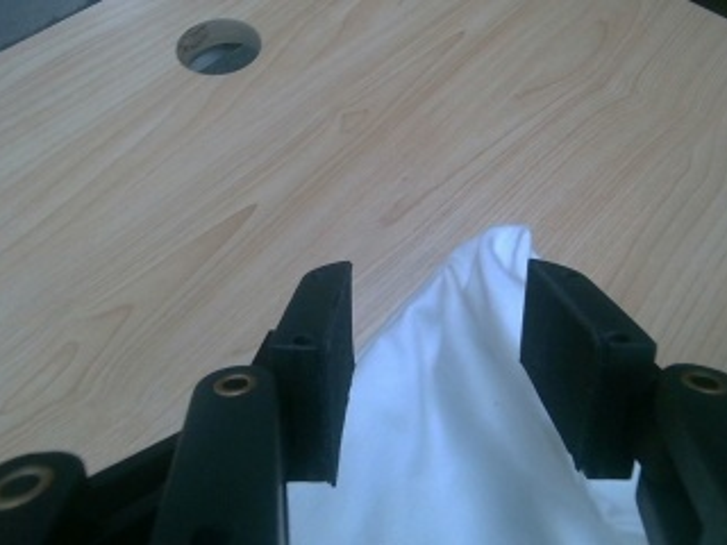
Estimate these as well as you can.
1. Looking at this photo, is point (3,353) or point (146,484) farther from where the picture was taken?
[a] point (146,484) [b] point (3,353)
b
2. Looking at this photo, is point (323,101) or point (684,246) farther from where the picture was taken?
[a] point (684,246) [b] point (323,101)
b
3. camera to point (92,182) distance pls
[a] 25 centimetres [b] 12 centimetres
a
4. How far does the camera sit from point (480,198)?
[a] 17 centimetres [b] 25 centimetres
b
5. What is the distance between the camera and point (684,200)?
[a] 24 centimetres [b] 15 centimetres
a
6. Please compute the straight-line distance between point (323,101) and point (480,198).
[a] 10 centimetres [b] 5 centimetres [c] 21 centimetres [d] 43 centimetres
a
